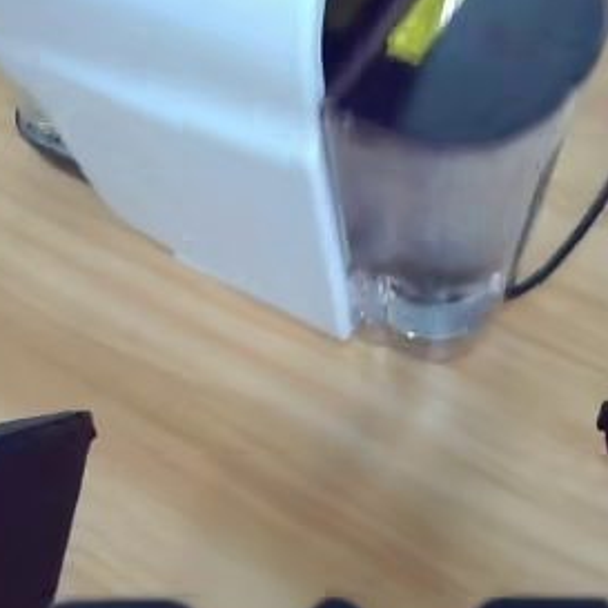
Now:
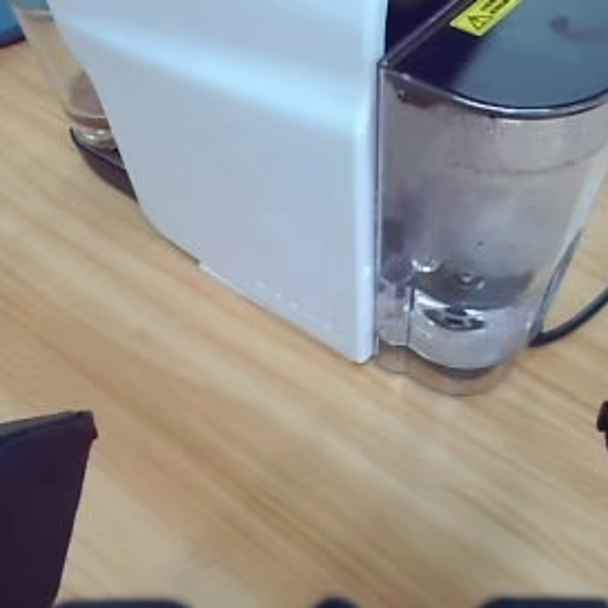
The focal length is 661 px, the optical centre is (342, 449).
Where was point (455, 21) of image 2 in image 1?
[391, 38]
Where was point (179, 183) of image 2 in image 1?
[140, 186]
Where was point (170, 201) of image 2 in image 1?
[133, 200]
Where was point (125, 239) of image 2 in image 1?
[95, 234]
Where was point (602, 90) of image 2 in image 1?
[542, 108]
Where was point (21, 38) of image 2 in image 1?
out of view
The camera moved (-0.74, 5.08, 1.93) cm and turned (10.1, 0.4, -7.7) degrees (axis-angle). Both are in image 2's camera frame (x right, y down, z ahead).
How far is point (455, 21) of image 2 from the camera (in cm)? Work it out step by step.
In image 1: (391, 38)
Lens distortion: small
Corrected for the turn = (391, 38) rotated by (-10.1, -0.4, 7.7) degrees = (425, 194)
Shift in y = 194 - 21 = 173 px
Pixels from centre = 194 - 449 = -255 px
Depth = (focal length · move down - pixels from centre · move ahead) / shift = (661 · 5.08 - (-255) · 1.93) / 173 = (3357.88 - (-492.15)) / 173 = 3850.03 / 173 = 22.3 cm
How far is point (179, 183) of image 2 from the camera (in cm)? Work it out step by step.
In image 1: (140, 186)
Lens distortion: small
Corrected for the turn = (140, 186) rotated by (-10.1, -0.4, 7.7) degrees = (174, 290)
Shift in y = 290 - 183 = 107 px
Pixels from centre = 290 - 449 = -159 px
Depth = (focal length · move down - pixels from centre · move ahead) / shift = (661 · 5.08 - (-159) · 1.93) / 107 = (3357.88 - (-306.87)) / 107 = 3664.75 / 107 = 34.2 cm
